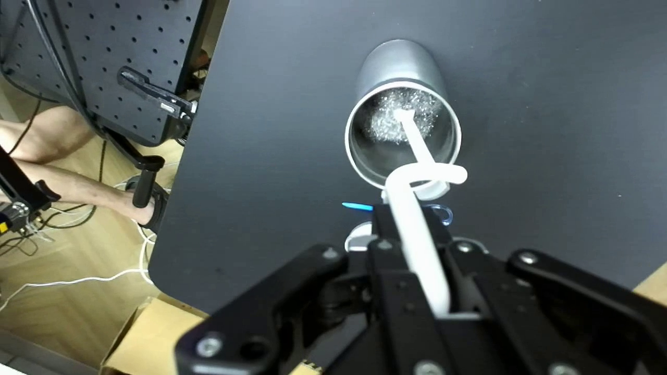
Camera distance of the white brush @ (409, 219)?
Approximately 14.9 centimeters.
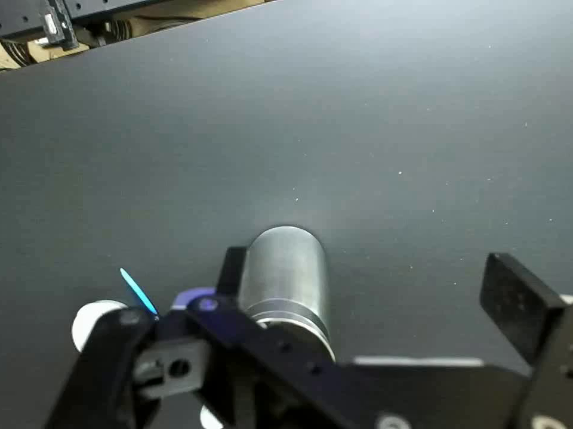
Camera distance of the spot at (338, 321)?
Approximately 54.1 centimeters.
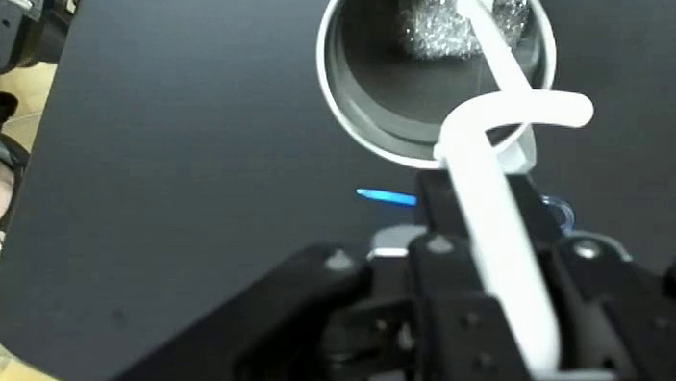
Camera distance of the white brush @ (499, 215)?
Approximately 14.0 centimeters.
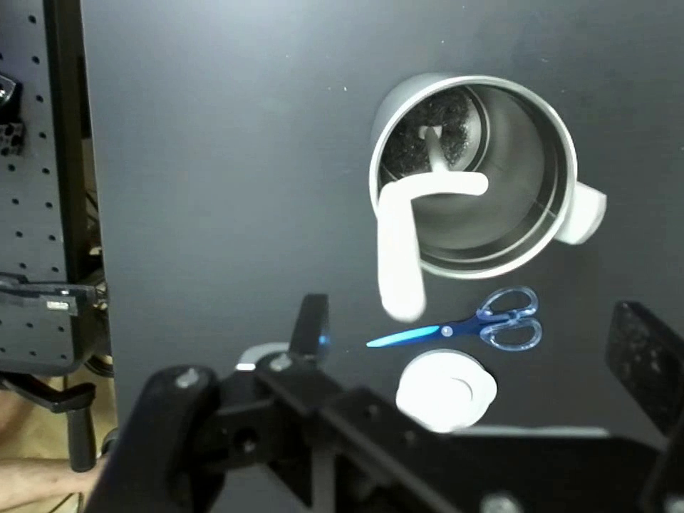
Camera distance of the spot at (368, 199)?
Approximately 45.3 centimeters.
